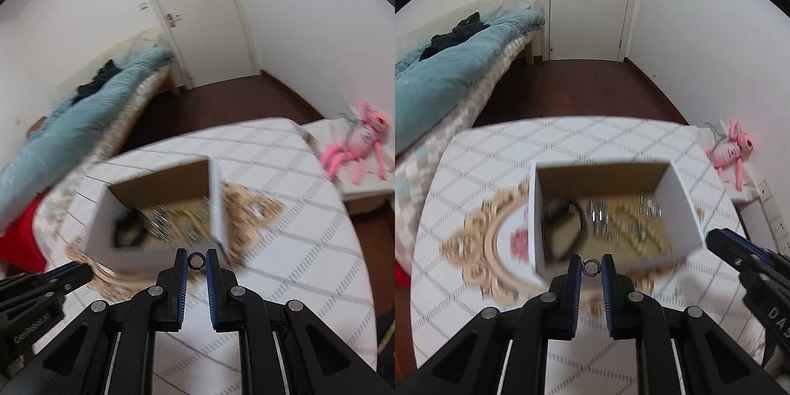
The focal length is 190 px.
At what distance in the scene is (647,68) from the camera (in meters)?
1.461

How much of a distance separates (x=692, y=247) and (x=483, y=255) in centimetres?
25.7

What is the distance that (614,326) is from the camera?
0.058 meters

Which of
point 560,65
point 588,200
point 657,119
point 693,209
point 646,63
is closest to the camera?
point 693,209

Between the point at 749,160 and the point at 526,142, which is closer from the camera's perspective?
the point at 526,142

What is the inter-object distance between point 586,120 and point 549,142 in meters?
0.103

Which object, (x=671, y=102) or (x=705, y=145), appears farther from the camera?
(x=671, y=102)

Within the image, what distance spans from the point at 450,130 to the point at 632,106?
1.214 meters

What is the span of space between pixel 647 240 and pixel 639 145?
0.624 ft

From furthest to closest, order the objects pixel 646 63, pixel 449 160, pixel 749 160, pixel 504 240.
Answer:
pixel 646 63 → pixel 749 160 → pixel 449 160 → pixel 504 240

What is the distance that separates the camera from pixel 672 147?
36.8cm

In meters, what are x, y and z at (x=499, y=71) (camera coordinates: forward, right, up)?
(0.614, -0.383, 0.537)

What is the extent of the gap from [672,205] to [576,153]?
0.178 m

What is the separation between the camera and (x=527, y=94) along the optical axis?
1256 mm

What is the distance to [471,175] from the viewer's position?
28.2 centimetres

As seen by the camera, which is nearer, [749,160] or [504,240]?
[504,240]

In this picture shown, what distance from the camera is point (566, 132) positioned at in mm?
355

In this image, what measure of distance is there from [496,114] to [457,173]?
1034 mm

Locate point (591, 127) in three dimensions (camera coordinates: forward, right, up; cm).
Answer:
(37.2, -0.2, 14.3)

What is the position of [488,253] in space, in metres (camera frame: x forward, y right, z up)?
(0.218, -0.136, -0.072)

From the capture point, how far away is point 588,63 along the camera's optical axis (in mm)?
1739

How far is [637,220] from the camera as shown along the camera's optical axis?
0.263 meters

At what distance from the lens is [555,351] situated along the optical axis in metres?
0.164
